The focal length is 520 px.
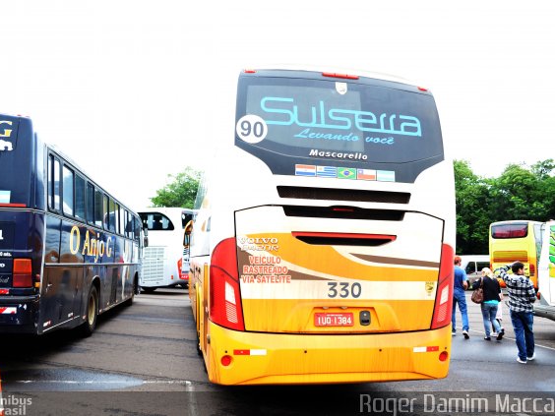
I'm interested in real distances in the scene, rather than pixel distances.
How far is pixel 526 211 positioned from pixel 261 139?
50797 millimetres

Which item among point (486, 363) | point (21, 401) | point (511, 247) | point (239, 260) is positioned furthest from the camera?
point (511, 247)

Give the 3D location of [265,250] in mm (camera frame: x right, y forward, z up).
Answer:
(-119, 5046, -408)

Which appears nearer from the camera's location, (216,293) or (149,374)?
(216,293)

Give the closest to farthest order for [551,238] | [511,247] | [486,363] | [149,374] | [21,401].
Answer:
[21,401] → [149,374] → [486,363] → [551,238] → [511,247]

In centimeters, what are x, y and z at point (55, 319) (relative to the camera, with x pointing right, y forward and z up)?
(-331, 780, -166)

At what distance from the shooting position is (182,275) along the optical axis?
25.7m

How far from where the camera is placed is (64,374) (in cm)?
733

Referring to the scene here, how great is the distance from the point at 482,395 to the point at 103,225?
842cm

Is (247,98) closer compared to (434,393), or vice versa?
(247,98)

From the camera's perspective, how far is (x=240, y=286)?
4995 mm

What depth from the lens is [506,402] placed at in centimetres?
635

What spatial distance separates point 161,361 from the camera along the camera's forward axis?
8501 millimetres

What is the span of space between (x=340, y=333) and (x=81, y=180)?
6.45 m

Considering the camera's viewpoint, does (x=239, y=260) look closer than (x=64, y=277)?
Yes

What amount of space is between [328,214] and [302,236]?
34 centimetres

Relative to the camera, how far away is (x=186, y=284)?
30371 mm

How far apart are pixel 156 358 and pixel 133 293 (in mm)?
9177

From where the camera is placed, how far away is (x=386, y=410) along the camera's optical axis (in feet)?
19.4

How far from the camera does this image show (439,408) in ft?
19.9

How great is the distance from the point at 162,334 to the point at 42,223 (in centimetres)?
512

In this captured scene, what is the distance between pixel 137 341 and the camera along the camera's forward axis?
10.4 meters

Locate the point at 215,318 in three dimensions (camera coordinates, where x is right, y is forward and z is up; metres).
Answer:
(-0.62, 5.16, -1.09)
